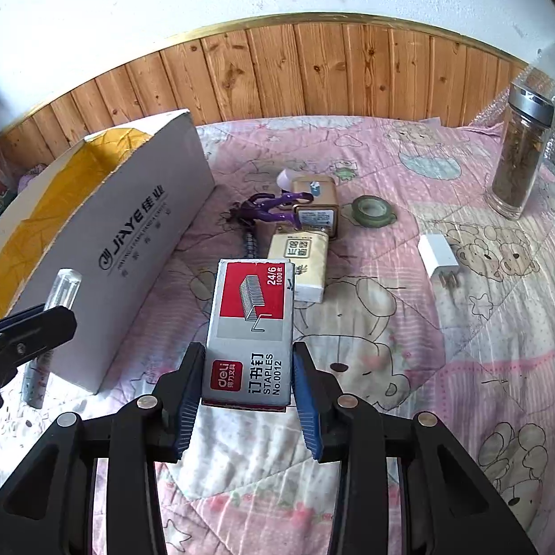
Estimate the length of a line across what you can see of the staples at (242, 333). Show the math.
True size ≈ 3.6 cm
Opposite edges: (208, 333), (292, 335)
Apparent size = √((292 - 208)² + (335 - 333)²) = 84 px
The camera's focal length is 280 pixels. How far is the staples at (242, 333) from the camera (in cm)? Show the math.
Distance from the camera = focal length · true size / apparent size = 280 · 3.6 / 84 = 12.0 cm
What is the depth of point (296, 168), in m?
0.364
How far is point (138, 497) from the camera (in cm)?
4.3
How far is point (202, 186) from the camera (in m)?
0.331
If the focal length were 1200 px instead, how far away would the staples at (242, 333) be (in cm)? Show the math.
Distance from the camera = focal length · true size / apparent size = 1200 · 3.6 / 84 = 51.4 cm
